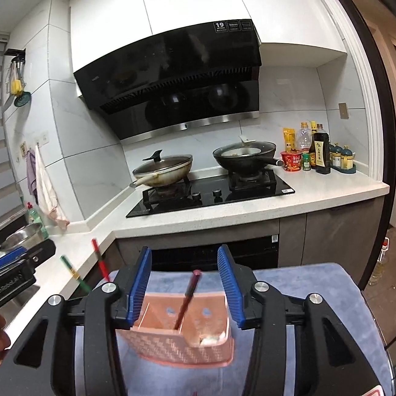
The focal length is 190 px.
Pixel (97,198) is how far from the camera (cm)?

It's roughly 85.7 cm from the lens.

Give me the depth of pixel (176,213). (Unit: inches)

Estimated at 30.2 in.

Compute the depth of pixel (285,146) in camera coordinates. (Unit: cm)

Roughly 108.2 cm from the viewpoint.

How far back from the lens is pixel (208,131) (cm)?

Depth: 111.9 cm.

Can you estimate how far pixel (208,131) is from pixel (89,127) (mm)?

Approximately 699 mm.

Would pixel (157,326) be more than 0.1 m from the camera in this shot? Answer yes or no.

yes

